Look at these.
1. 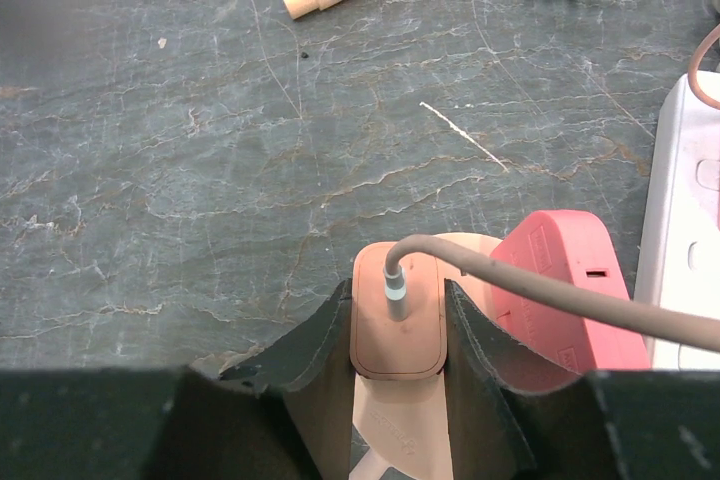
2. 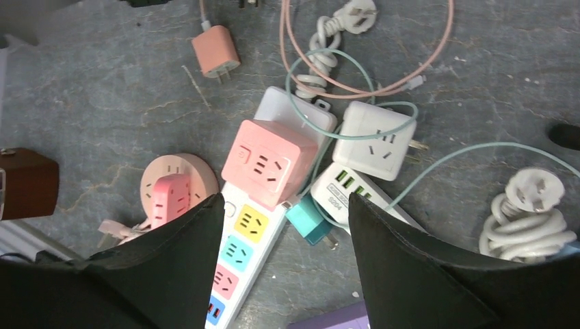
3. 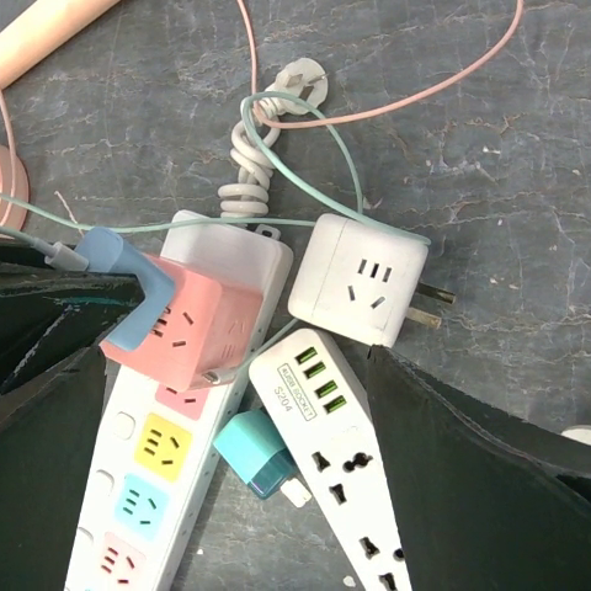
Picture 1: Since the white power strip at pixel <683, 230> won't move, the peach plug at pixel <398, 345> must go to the right in the image to meet it.
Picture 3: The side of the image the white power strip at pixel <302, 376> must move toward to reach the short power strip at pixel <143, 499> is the left.
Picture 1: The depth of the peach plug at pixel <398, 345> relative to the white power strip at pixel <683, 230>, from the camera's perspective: closer.
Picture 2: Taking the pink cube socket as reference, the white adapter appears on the right side in the photo.
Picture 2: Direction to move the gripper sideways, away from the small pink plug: right.
